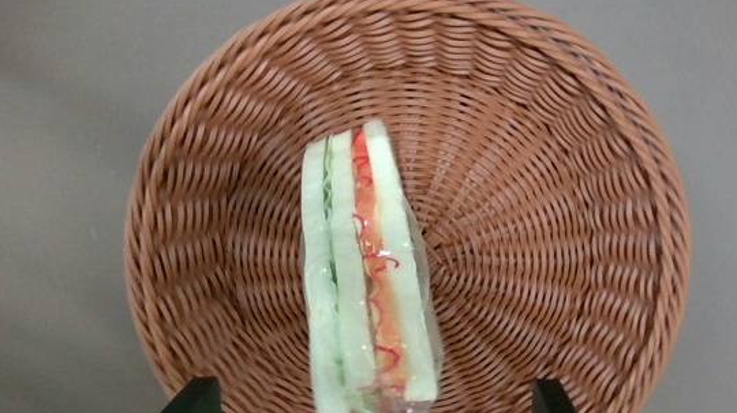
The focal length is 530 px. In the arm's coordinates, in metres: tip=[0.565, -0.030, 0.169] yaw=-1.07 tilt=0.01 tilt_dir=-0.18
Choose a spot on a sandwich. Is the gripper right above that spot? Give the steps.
Sandwich: pixel (365, 280)
Going straight down, the gripper lands at: (388, 323)
Error right in the picture ≈ -0.012 m
Error up in the picture ≈ 0.014 m
Picture right, in the arm's axes = (cos(yaw), sin(yaw)) = (cos(-1.07), sin(-1.07)) = (0.480, -0.877)
Picture up, in the arm's axes = (-sin(yaw), cos(yaw)) = (0.877, 0.480)
Move = error right · picture right + error up · picture up = -0.012 · (0.480, -0.877) + 0.014 · (0.877, 0.480) = (0.007, 0.017) m
Target = tip + move = (0.565, -0.030) + (0.007, 0.017) = (0.572, -0.013) m
Distance to move = √(0.007² + 0.017²) = 0.018 m
Lined up (within 0.02 m)? 0.018 < 0.02, so yes
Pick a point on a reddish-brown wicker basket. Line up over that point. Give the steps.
Reddish-brown wicker basket: pixel (553, 225)
Going straight down, the gripper lands at: (388, 323)
Error right in the picture ≈ 0.092 m
Error up in the picture ≈ 0.024 m
Picture right, in the arm's axes = (cos(yaw), sin(yaw)) = (cos(-1.07), sin(-1.07)) = (0.480, -0.877)
Picture up, in the arm's axes = (-sin(yaw), cos(yaw)) = (0.877, 0.480)
Move = error right · picture right + error up · picture up = 0.092 · (0.480, -0.877) + 0.024 · (0.877, 0.480) = (0.065, -0.069) m
Target = tip + move = (0.565, -0.030) + (0.065, -0.069) = (0.630, -0.099) m
Distance to move = √(0.065² + (-0.069)²) = 0.095 m
Lined up to begin with (within 0.02 m)? 0.095 ≥ 0.02, so no
